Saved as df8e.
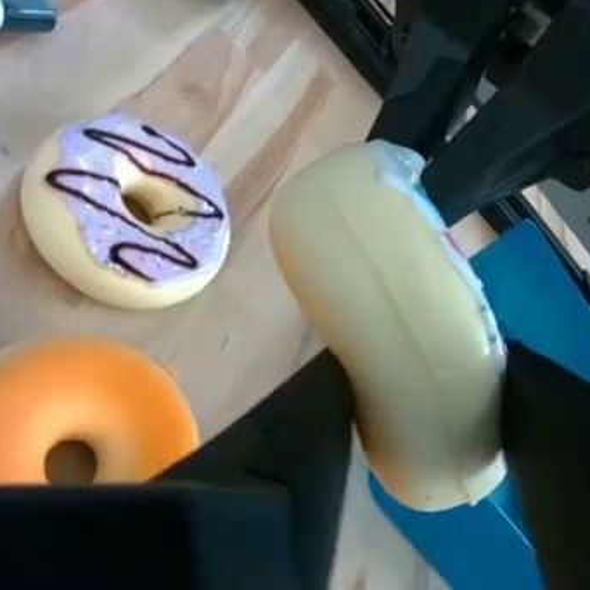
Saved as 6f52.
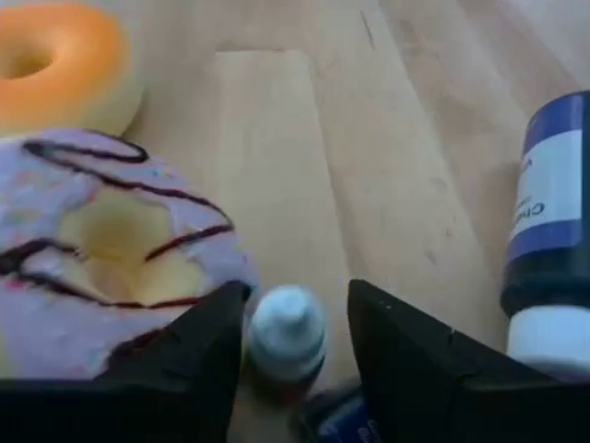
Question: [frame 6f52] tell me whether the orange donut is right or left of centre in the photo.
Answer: Left

